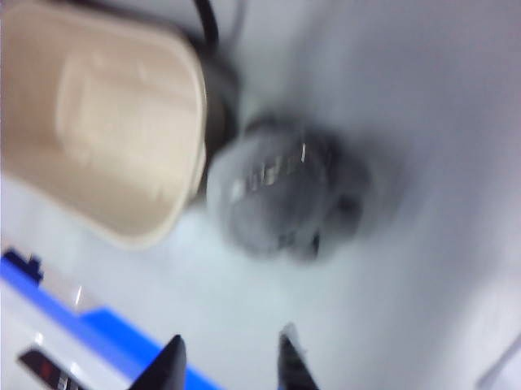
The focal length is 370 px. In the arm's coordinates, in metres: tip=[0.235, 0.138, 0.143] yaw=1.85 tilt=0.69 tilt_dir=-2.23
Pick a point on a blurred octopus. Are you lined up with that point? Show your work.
Blurred octopus: pixel (281, 191)
Spot straight below the gripper: (346, 261)
Offset right in the picture ≈ -0.016 m
Offset up in the picture ≈ 0.038 m
Picture right, in the arm's axes = (cos(yaw), sin(yaw)) = (cos(1.85), sin(1.85)) = (-0.276, 0.961)
Picture up, in the arm's axes = (-sin(yaw), cos(yaw)) = (-0.961, -0.276)
Move = offset right · picture right + offset up · picture up = -0.016 · (-0.276, 0.961) + 0.038 · (-0.961, -0.276) = (-0.032, -0.026) m
Goal = tip + move = (0.235, 0.138) + (-0.032, -0.026) = (0.203, 0.112) m
Distance to move = √((-0.032)² + (-0.026)²) = 0.041 m
Lined up (within 0.02 m)? 0.041 ≥ 0.02, so no
